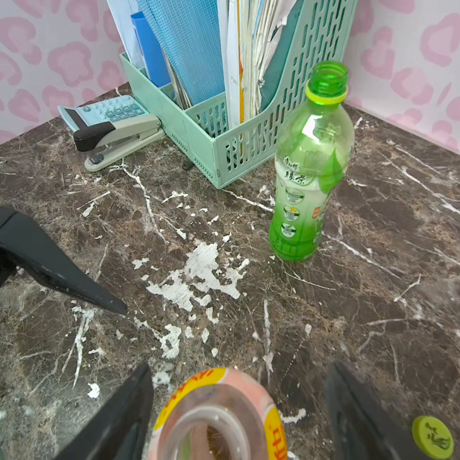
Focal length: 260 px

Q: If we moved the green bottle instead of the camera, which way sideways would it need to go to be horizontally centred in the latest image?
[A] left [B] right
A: [A] left
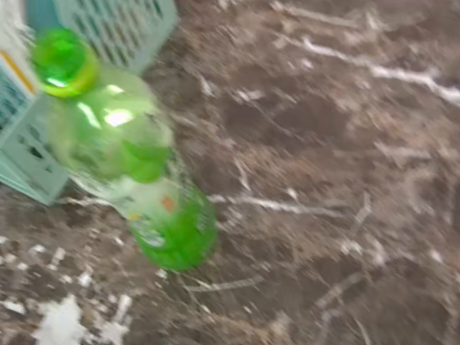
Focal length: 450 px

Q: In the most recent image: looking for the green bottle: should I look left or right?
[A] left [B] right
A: [A] left
